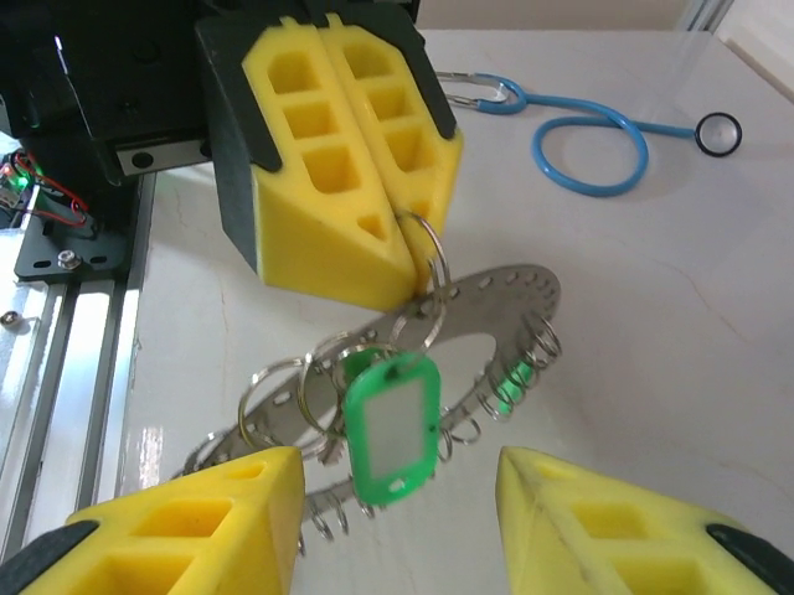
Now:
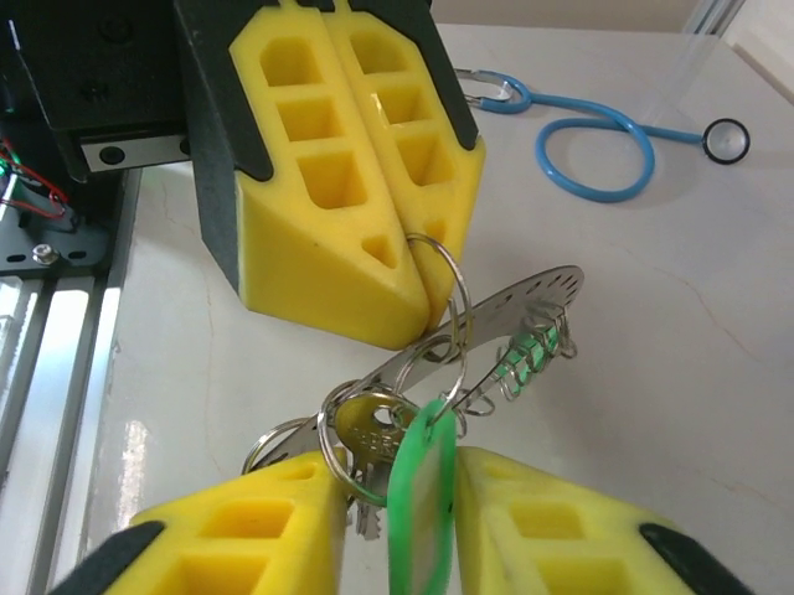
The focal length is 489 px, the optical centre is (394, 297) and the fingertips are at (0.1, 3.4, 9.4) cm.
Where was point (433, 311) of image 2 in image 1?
[420, 276]
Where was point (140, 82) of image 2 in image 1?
[168, 94]
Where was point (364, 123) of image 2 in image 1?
[356, 120]
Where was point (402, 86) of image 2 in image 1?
[389, 87]
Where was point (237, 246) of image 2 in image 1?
[254, 229]
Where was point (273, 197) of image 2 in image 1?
[283, 185]
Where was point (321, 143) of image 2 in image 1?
[321, 139]
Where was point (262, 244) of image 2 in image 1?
[275, 226]
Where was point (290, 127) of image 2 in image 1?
[295, 126]
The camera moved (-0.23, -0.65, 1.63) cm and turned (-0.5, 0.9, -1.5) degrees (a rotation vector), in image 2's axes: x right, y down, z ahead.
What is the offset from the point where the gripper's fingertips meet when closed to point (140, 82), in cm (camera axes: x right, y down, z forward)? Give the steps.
Match in image 1: (168, 94)
Lens distortion: small
Without the rotation = (168, 94) rotated by (0.5, -0.9, 1.5) degrees = (163, 81)
Parallax in x = 163 − 140 = 23 px
Pixels from centre = 163 − 394 = -231 px
Depth = (focal length × move right − pixels from centre × move ahead) / parallax = (489 × (-0.23) − (-231) × 1.63) / 23 = (-112.47 − (-376.53)) / 23 = 264.06 / 23 = 11.5 cm
Right of the camera = (x − centre x) × depth / focal length = (140 − 394) × 11.5 / 489 = -6.0 cm
Down from the camera = (y − centre y) × depth / focal length = (82 − 297) × 11.5 / 489 = -5.1 cm
Offset = (right, down, depth) − fingertips = (-6.0, -5.1, 11.5) − (0.1, 3.4, 9.4) = (-6.1, -8.5, 2.1) cm
Between the fingers? no
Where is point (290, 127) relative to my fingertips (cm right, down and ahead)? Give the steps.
Match in image 1: (295, 126)
Lens distortion: small
Without the rotation = (295, 126) rotated by (0.5, -0.9, 1.5) degrees = (291, 118)
Parallax in y = 118 − 127 = -9 px, too small to triangulate
Depth by eye ≈ 8.7 cm
Right of the camera = (x − centre x) × depth / focal length = (290 − 394) × 8.7 / 489 = -1.9 cm
Down from the camera = (y − centre y) × depth / focal length = (127 − 297) × 8.7 / 489 = -3.0 cm
Offset = (right, down, depth) − fingertips = (-1.9, -3.0, 8.7) − (0.1, 3.4, 9.4) = (-2.0, -6.4, -0.7) cm
Between the fingers? no
